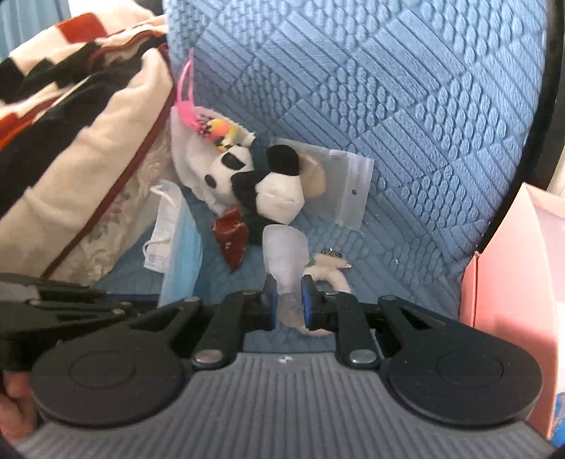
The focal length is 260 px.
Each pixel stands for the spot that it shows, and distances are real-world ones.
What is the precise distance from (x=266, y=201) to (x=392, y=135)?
13.4 cm

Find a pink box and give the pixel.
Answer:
(511,268)

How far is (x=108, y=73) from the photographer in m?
0.232

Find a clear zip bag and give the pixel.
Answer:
(349, 186)

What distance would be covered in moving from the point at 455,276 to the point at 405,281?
2.15 inches

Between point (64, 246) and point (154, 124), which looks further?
point (154, 124)

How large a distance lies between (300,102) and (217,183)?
11.3cm

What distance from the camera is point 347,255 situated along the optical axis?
251 mm

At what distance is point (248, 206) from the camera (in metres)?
0.263

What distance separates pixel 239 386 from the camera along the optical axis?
0.149 feet

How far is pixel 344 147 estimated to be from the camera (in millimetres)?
242

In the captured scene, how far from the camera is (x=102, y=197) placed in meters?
0.220

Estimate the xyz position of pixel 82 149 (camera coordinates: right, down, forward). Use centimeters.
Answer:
(-20.5, -6.6, 19.4)

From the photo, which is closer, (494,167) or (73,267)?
(494,167)

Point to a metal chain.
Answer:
[332,252]

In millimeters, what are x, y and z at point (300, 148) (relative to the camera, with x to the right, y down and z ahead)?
(13, -70, 263)

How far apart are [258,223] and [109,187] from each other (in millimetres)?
166

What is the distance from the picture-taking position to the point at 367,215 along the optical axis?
0.266m

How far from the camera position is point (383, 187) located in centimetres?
24.2

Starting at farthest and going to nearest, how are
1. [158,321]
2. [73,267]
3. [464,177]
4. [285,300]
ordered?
[73,267] > [464,177] > [285,300] > [158,321]

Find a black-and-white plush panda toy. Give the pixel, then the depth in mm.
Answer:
(268,184), 257 mm
